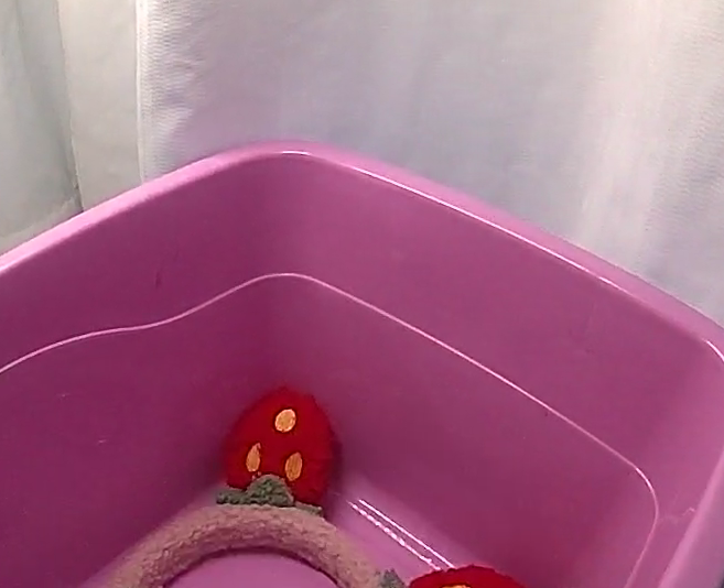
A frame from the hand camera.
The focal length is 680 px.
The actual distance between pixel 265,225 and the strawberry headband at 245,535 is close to 0.158 m.
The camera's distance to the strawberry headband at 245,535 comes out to 0.331 m.
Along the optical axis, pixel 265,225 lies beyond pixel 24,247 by 0.077 m.
